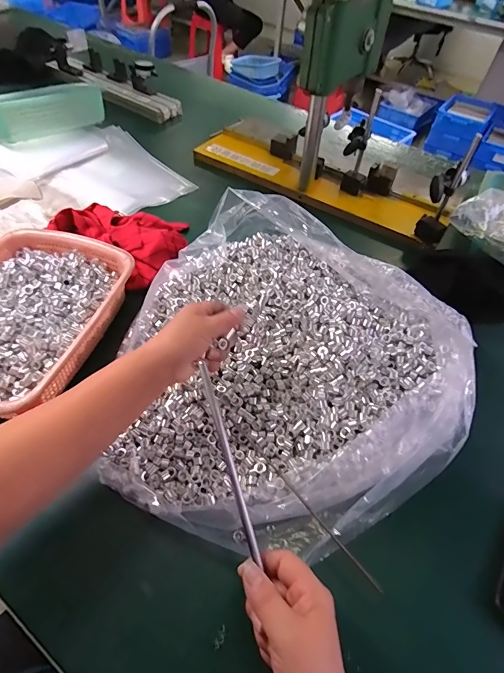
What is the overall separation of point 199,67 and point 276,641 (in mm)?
2273

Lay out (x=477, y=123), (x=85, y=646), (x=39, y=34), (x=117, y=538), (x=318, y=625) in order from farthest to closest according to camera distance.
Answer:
(x=477, y=123), (x=39, y=34), (x=117, y=538), (x=85, y=646), (x=318, y=625)

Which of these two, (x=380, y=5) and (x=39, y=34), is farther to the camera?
(x=39, y=34)

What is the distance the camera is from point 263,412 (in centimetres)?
45.5

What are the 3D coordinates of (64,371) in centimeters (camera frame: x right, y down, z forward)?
(-22.3, 4.2, 43.6)

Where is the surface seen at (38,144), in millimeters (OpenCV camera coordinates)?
(-478, -429, 821)

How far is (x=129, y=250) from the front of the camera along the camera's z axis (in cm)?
60.8

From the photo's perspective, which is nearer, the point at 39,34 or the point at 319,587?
the point at 319,587

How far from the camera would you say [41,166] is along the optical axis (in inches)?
31.35

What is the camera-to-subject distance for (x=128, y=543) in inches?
14.81

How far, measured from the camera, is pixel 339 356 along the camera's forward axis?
0.469m

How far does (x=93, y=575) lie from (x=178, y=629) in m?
0.097

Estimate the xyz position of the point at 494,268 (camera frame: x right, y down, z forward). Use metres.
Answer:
(0.442, -0.125, 0.671)

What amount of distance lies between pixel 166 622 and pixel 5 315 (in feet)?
1.375

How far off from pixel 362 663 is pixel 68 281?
0.723m

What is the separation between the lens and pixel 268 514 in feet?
1.233

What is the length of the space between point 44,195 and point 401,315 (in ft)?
2.389

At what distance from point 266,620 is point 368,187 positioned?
0.777 metres

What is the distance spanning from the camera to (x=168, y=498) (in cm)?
39.0

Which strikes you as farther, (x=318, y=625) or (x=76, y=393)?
(x=76, y=393)

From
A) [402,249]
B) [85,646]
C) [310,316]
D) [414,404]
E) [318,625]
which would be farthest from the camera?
[402,249]

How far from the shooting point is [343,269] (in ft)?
1.886

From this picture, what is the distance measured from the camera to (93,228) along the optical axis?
637 millimetres
